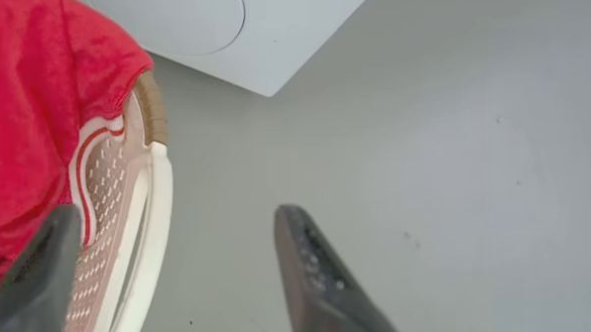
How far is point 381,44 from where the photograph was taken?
566mm

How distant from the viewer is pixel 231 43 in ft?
1.27

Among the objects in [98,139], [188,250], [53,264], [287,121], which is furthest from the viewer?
[287,121]

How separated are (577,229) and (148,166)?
0.51 meters

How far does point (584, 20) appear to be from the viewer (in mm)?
756

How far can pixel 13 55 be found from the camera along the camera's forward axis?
0.23 metres

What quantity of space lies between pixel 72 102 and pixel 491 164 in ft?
1.47

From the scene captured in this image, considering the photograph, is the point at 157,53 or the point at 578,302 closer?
the point at 157,53

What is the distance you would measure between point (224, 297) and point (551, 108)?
0.47 m

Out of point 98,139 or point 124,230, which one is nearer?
point 124,230

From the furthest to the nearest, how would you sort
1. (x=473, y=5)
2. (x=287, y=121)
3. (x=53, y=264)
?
1. (x=473, y=5)
2. (x=287, y=121)
3. (x=53, y=264)

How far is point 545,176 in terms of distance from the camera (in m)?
0.60

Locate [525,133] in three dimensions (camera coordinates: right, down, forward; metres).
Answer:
(0.244, -0.035, 0.612)

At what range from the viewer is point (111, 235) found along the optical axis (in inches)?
9.23

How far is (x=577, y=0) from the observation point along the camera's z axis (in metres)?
0.77

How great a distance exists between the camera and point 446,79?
1.934ft

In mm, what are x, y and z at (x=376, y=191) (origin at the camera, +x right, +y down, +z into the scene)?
(72, 24, 489)

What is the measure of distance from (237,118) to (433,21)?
290mm

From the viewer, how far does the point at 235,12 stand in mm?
356

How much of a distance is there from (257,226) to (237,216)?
0.02m

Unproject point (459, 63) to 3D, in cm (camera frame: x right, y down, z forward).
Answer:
(17.5, -11.3, 60.9)

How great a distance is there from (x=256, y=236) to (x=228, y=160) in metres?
0.07

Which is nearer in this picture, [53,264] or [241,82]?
[53,264]
